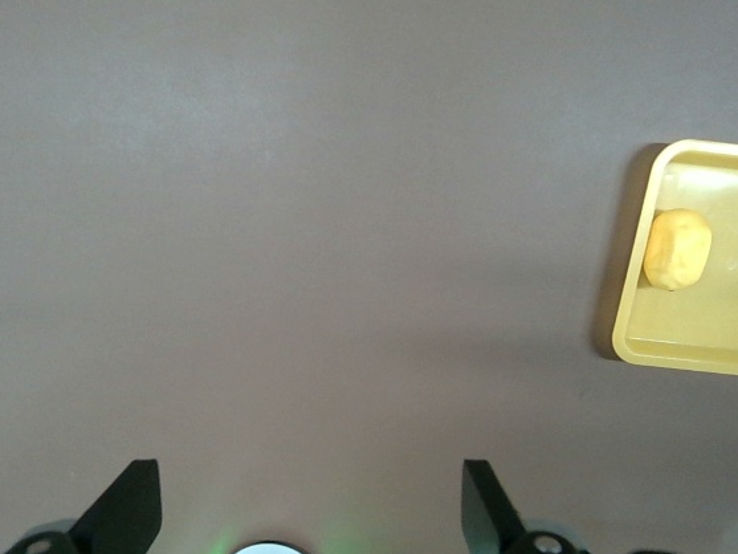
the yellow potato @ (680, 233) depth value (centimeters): 56.4
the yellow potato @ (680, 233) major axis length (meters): 0.091
